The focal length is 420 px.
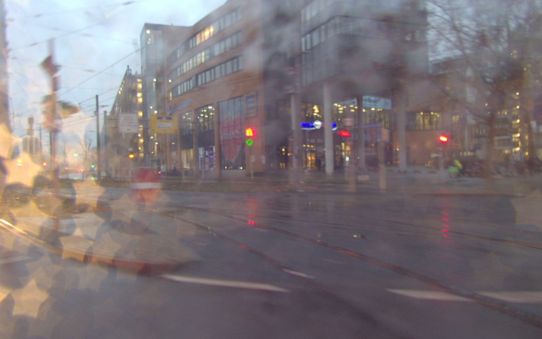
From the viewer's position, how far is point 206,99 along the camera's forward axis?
61602 millimetres

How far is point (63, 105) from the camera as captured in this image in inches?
389

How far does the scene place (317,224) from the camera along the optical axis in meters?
11.0

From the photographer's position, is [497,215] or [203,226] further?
[497,215]

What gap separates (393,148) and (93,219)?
229 ft

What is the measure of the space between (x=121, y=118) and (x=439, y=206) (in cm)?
3800

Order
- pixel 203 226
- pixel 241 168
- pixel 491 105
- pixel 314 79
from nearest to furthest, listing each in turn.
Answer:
pixel 203 226, pixel 491 105, pixel 314 79, pixel 241 168

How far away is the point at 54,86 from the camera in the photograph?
9.75 metres

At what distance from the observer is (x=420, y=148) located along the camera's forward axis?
75.6m

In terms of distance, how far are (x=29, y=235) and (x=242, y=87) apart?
153ft

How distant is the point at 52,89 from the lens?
9731 millimetres

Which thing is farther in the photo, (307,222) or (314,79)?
(314,79)

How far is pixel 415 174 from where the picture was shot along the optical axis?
47438 millimetres

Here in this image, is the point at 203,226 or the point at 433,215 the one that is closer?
the point at 203,226

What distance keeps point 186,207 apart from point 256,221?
5.41 metres

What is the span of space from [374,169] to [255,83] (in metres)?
17.8

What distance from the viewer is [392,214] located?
12.9m

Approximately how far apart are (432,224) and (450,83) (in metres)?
23.1

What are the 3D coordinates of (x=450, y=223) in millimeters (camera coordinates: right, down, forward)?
(4449, 1296, 10840)

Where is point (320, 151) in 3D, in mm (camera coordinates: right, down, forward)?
(6478, -2302, 55570)

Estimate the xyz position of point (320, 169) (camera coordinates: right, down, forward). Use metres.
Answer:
(5.73, 0.03, 49.93)

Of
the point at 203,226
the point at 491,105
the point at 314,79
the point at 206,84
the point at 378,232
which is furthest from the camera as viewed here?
the point at 206,84

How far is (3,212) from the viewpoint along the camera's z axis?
44.6 ft
